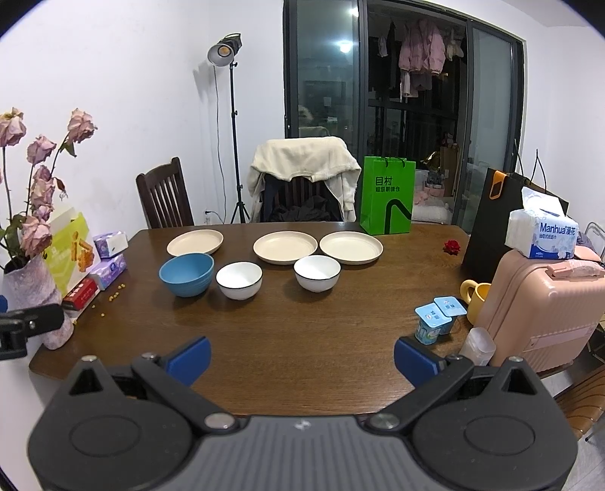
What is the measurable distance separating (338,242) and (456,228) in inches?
22.53

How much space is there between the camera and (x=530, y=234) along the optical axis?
1.193ft

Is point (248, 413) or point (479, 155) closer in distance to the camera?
point (248, 413)

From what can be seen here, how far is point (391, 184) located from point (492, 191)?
0.37 m

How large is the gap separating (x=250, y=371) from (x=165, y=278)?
1.184ft

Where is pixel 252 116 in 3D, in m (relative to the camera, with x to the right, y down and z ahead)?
(-0.401, -1.214, 1.919)

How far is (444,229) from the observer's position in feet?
3.49

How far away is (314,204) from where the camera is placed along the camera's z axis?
1.78 metres

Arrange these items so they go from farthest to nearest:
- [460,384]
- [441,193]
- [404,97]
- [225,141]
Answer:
[441,193], [404,97], [225,141], [460,384]

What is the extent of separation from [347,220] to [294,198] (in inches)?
15.48

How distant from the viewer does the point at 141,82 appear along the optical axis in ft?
3.08

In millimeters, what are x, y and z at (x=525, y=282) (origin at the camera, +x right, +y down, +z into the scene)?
(369, 17, 363)

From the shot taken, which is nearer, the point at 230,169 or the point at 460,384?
the point at 460,384

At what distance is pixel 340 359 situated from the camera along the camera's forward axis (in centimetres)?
53.4

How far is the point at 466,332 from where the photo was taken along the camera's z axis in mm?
580

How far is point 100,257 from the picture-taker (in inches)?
29.02

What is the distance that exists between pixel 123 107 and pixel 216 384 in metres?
1.16

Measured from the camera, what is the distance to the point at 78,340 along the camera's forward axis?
538mm

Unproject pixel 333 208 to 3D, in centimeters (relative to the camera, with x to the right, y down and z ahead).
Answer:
(18.9, -41.8, 181.0)

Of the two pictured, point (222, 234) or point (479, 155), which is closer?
point (222, 234)

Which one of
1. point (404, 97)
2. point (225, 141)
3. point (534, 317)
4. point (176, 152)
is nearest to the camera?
point (534, 317)

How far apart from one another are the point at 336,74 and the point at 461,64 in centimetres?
244.6

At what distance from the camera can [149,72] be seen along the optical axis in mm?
977
